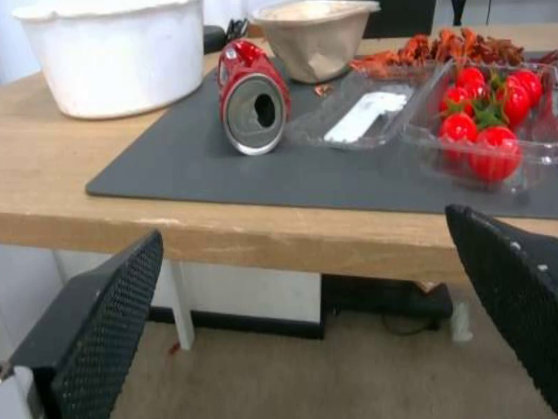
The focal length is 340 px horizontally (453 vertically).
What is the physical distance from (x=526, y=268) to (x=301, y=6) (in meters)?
0.509

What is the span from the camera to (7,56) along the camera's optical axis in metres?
0.928

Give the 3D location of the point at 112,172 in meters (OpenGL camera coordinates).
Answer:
(-0.144, 0.024, -0.292)

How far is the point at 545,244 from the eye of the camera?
0.280 feet

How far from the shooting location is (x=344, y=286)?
4.069ft

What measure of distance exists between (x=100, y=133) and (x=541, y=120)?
1.385ft

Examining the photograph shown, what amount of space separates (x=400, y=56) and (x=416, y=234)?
291mm

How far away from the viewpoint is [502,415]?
946 mm

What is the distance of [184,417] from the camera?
992 millimetres

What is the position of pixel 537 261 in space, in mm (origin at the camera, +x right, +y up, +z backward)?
(60, -9, -81)

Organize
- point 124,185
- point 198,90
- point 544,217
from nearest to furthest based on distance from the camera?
point 544,217 → point 124,185 → point 198,90

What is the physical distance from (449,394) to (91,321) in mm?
1130

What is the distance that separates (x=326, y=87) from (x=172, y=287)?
0.851 metres

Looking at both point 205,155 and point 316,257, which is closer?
point 316,257

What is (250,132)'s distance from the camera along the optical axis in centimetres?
29.5

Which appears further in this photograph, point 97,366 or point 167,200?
point 167,200

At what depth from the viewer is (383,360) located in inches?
42.85

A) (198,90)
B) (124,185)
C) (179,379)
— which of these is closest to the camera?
(124,185)

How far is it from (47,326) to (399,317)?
1254 mm

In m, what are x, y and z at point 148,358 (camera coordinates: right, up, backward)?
(-0.441, -0.374, -1.150)

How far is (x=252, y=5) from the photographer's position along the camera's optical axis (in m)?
0.762

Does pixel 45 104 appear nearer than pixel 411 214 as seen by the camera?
No

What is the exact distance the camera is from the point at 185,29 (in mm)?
399
